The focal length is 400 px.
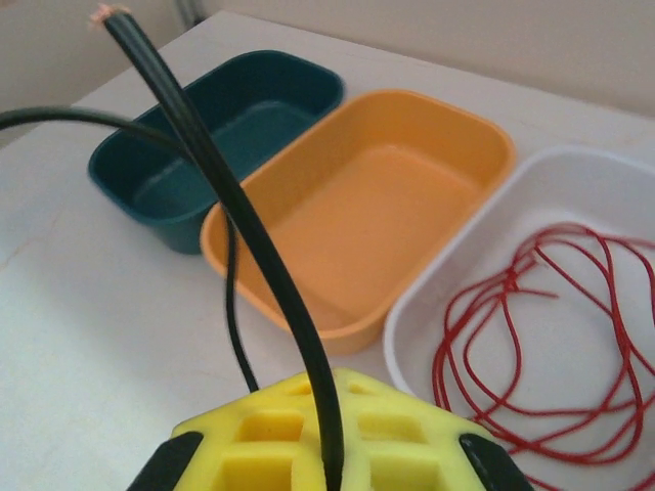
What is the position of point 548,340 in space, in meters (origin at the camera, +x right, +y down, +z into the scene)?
(0.158, 0.067, 0.284)

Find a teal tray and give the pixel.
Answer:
(216, 134)

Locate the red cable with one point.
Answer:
(532, 339)

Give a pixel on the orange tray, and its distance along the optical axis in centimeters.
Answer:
(379, 205), 37.9 centimeters

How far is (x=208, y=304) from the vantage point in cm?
34.4

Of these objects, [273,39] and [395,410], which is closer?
[395,410]

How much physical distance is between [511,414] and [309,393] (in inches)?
9.12

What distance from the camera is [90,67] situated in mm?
634

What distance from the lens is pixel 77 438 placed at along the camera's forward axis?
0.29 m

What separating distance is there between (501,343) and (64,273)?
39.5 centimetres

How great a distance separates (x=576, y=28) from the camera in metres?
0.40

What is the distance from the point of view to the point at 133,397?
0.30 metres

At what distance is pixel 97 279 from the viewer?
0.38 meters

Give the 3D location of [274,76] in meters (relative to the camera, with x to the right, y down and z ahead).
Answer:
(-0.059, -0.196, 0.465)

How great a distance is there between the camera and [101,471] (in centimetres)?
27.6

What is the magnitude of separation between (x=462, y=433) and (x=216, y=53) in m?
0.65

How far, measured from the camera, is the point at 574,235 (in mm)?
327

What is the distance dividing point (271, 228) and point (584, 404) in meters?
0.27

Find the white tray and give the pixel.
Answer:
[461,277]

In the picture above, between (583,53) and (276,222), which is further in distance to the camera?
(583,53)

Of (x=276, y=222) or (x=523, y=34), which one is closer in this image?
(x=276, y=222)
